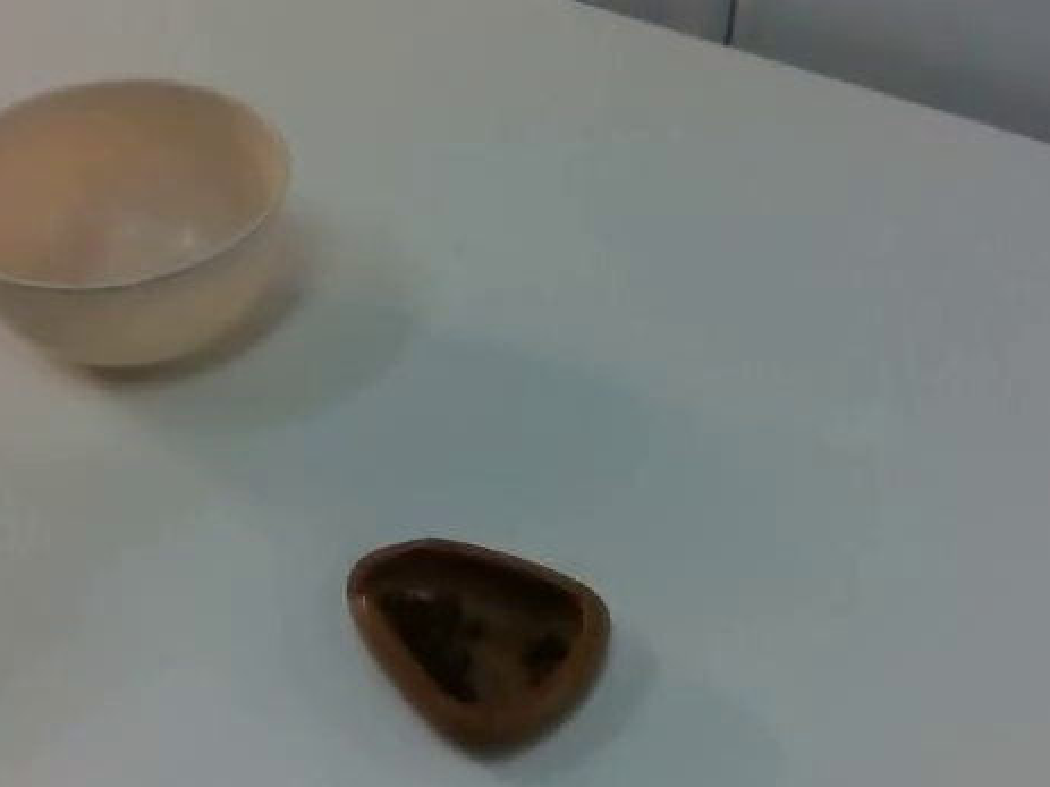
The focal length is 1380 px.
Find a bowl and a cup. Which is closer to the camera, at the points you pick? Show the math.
Bowl: pixel (112, 214), depth ≈ 62.6 cm
Cup: pixel (477, 640), depth ≈ 47.9 cm
Depths: 47.9 < 62.6
Closer to the camera: cup
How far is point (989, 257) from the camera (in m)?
0.631
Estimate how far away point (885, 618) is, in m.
0.494
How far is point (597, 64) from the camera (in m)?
0.744
